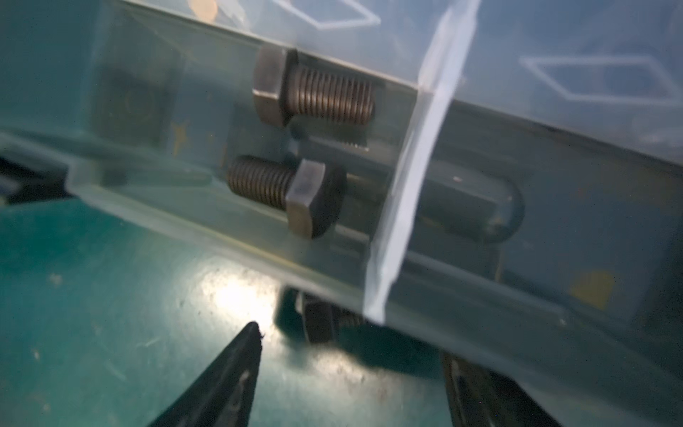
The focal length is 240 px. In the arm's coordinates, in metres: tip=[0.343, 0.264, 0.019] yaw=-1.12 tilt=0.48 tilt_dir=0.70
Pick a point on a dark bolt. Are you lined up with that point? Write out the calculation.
Dark bolt: at (320, 322)
Where the gripper would land: (353, 337)
Error right in the image ≈ -0.009 m
Error up in the image ≈ 0.016 m
Image right, in the arm's axes = (cos(yaw), sin(yaw)) = (cos(-1.12), sin(-1.12)) = (0.436, -0.900)
Image up, in the arm's axes = (-sin(yaw), cos(yaw)) = (0.900, 0.436)
Move = error right × image right + error up × image up = -0.009 × (0.436, -0.900) + 0.016 × (0.900, 0.436) = (0.010, 0.015) m
New position = tip + move = (0.343, 0.264) + (0.010, 0.015) = (0.353, 0.279) m
Length of the move = √(0.010² + 0.015²) = 0.018 m
Lined up (within 0.02 m)? 0.018 < 0.02, so yes
